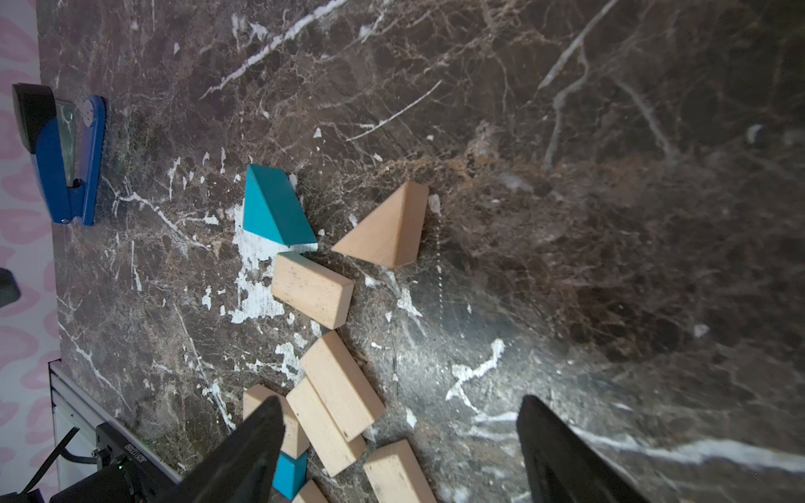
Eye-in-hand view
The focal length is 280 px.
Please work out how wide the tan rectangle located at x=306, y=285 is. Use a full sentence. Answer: The breadth of the tan rectangle located at x=306, y=285 is about 32 millimetres.
